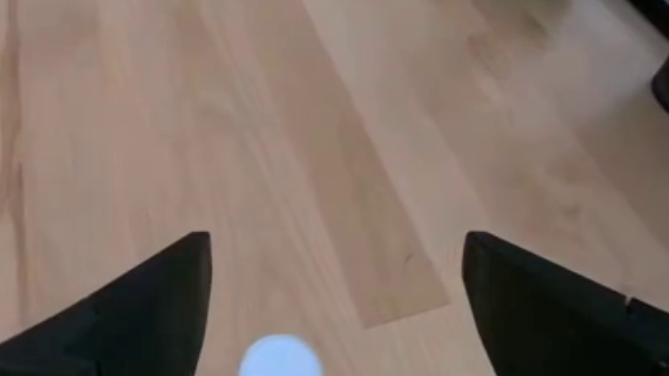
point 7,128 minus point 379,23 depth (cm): -12.1
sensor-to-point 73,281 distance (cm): 22.2
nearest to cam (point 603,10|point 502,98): point 502,98
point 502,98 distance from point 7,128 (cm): 30.2
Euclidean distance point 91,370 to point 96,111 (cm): 25.1
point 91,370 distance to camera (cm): 5.5
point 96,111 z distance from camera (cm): 27.5
